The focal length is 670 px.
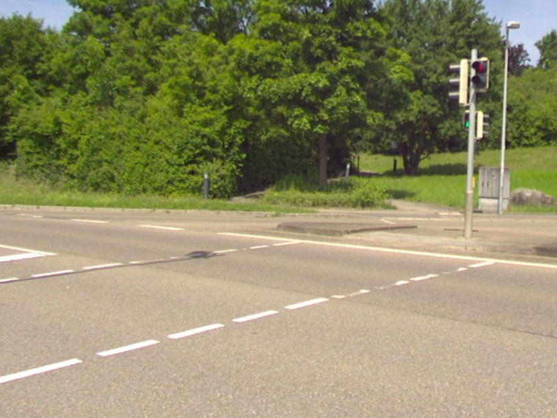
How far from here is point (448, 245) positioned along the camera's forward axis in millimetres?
11920

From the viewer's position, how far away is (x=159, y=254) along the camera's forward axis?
11210mm

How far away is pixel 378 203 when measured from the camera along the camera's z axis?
2488 cm

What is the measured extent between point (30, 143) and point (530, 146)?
38278 millimetres

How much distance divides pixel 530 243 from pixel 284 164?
27.8m

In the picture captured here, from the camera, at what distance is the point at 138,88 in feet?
111

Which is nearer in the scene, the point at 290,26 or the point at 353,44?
the point at 290,26

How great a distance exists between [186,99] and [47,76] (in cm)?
1627

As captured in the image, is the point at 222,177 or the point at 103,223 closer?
the point at 103,223

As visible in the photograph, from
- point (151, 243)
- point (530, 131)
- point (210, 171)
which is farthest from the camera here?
point (530, 131)

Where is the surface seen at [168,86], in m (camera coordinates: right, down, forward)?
(-5.27, -5.79, 33.31)

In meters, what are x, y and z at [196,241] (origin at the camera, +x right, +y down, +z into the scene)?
(-1.51, 0.58, 13.09)

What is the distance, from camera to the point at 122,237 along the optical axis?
14110 millimetres

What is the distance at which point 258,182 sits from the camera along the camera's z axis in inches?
1418

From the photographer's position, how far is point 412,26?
41343 millimetres

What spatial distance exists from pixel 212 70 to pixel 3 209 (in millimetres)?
11319

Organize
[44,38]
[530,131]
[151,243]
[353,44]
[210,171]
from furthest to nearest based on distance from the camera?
1. [530,131]
2. [44,38]
3. [210,171]
4. [353,44]
5. [151,243]

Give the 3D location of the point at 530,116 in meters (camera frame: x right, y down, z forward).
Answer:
(21.20, -7.48, 54.36)

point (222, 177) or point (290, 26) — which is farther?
point (222, 177)

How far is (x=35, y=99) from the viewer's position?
38159 mm

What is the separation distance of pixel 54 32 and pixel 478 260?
42119 mm

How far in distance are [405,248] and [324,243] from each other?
1.58 m

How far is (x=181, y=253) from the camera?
452 inches
